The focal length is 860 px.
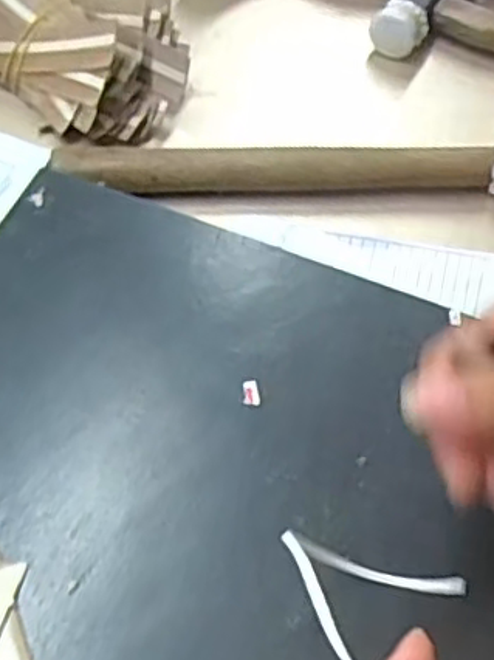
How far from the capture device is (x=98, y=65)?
1.471 feet

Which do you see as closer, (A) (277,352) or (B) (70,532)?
(B) (70,532)

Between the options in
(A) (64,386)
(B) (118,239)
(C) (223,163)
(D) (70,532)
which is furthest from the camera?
(C) (223,163)

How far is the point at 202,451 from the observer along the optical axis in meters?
0.344

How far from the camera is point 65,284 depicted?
0.389 m

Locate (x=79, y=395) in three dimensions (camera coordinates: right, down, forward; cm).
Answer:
(-6.9, 2.7, 35.7)

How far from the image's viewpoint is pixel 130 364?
36.4 centimetres

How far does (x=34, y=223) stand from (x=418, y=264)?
18.3 centimetres

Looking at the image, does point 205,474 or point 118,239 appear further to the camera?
point 118,239

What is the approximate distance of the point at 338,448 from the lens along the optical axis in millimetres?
347

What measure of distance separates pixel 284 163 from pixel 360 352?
0.123 metres

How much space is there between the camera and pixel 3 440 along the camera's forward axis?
0.345 meters

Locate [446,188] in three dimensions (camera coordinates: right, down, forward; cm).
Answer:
(10.2, -7.2, 44.7)

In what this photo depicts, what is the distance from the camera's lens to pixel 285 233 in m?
0.437

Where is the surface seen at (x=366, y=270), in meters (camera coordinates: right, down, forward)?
(0.059, -0.029, 0.427)

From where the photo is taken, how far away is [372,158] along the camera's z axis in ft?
1.463

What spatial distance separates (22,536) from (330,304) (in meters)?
0.162

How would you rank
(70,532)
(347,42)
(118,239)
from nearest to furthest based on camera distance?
(70,532) → (118,239) → (347,42)

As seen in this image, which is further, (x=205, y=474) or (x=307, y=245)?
(x=307, y=245)

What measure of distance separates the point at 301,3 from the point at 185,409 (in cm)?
30.4

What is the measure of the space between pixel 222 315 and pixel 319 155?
0.117 m

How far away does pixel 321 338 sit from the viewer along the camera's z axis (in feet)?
1.224

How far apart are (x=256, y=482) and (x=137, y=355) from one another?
0.076m
